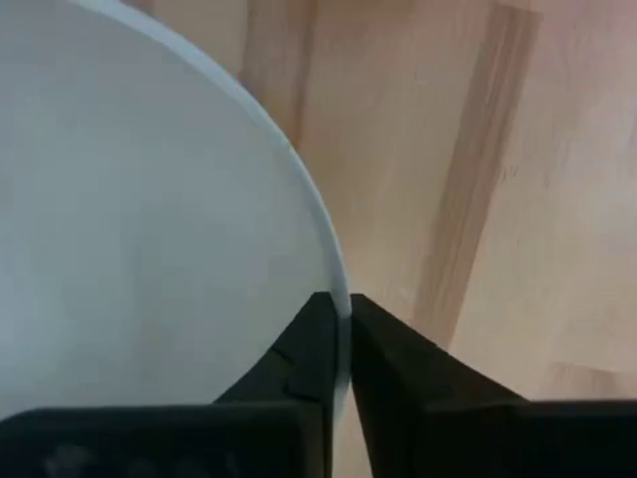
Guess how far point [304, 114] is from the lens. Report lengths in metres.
The depth is 0.155 metres.

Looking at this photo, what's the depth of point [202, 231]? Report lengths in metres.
Roughly 0.121 metres.

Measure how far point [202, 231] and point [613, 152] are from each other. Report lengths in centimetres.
Looks like 15.2 centimetres.

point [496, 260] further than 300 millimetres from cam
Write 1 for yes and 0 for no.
0

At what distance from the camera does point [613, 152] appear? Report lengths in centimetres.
About 16.3 centimetres.

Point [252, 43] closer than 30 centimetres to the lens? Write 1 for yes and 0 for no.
1

